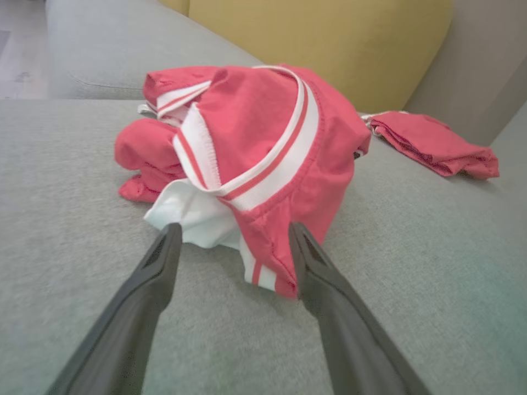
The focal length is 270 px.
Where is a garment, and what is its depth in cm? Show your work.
Pixel: (422, 137)
Edges: (377, 114), (493, 177)
Apparent span = √((493 - 377)² + (177 - 114)²) = 132 px
Actual span ≈ 18.2 cm
Depth = focal length × actual span / apparent span = 270 × 18.2 / 132 = 37.2 cm
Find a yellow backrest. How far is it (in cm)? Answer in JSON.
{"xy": [366, 41], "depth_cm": 59.0}
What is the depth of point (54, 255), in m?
0.13
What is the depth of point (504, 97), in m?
0.64
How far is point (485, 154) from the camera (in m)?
0.35
